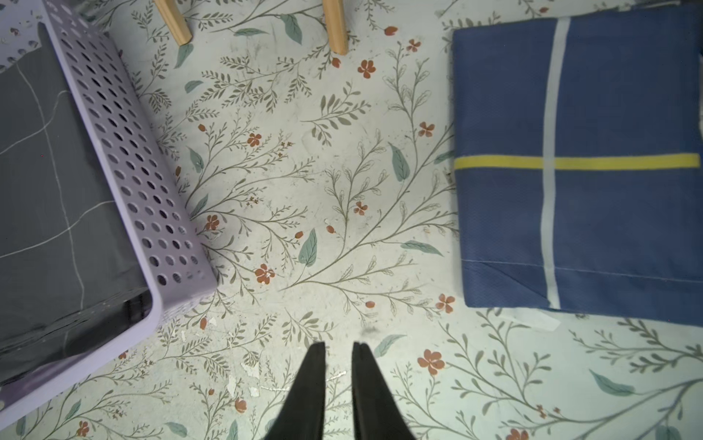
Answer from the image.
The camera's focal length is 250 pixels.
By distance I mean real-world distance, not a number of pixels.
Q: Straight-line distance, the spot at pixel column 285, row 209 to the spot at pixel column 240, row 211?
A: Estimated: 4.8 cm.
Q: Checking: how far is the spot at pixel column 109, row 282 from my camera right now?
A: It's about 22.1 cm away.
Q: quick q: the spot at pixel column 588, row 300 under 10 cm from the cam?
A: no
Q: Give me the range from the camera to the spot at pixel column 81, row 336.
A: Estimated at 21.4 cm.
Q: Tell me how far into the scene the spot at pixel column 346, row 337 sits, measured from the camera.
A: Roughly 22.0 cm.
Q: How far does the camera sit from the spot at pixel column 240, row 211?
A: 25.0 cm.
Q: Estimate the distance between the camera and the spot at pixel column 594, row 121.
A: Around 18.6 cm.
Q: How far away does the spot at pixel column 285, row 209 sit from the point where this was shot?
A: Close to 24.2 cm.
